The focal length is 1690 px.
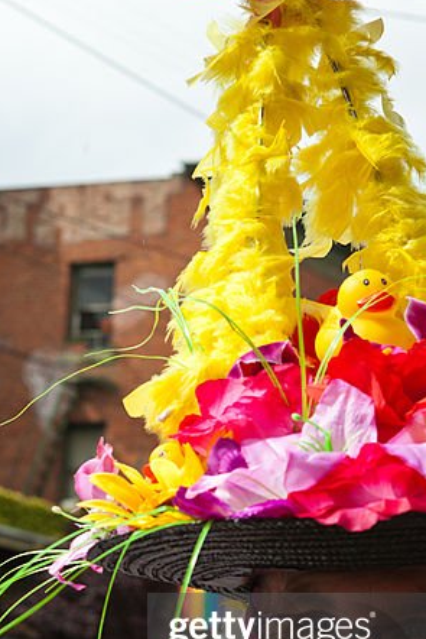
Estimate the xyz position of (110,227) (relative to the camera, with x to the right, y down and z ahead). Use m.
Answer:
(-1.98, -1.77, 32.99)

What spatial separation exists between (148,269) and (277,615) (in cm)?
2995

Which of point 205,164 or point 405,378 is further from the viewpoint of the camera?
point 205,164

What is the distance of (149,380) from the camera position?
2.27m

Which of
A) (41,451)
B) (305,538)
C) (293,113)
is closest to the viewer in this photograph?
(305,538)

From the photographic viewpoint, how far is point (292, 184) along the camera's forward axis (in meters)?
2.34

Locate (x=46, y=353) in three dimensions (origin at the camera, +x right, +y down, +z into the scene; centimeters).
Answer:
(-332, 68, 3399)

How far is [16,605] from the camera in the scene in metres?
2.00

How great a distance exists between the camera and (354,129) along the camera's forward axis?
2.35 metres

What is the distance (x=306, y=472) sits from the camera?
5.93 ft

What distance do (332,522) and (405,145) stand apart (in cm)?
76

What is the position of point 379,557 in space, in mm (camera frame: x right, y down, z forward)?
(191, 272, 1930)

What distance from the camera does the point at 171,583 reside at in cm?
227

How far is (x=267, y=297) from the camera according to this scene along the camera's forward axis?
2239 mm

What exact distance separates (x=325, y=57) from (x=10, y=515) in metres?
26.3

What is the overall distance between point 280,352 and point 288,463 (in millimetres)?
303

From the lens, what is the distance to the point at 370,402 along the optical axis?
6.23 feet

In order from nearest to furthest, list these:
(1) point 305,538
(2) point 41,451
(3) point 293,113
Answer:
(1) point 305,538, (3) point 293,113, (2) point 41,451

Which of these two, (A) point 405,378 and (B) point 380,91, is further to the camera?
(B) point 380,91

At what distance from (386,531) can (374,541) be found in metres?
0.03

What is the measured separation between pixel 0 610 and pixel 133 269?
30649 mm

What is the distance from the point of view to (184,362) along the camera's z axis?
2222 millimetres

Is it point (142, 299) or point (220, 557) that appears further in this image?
point (142, 299)
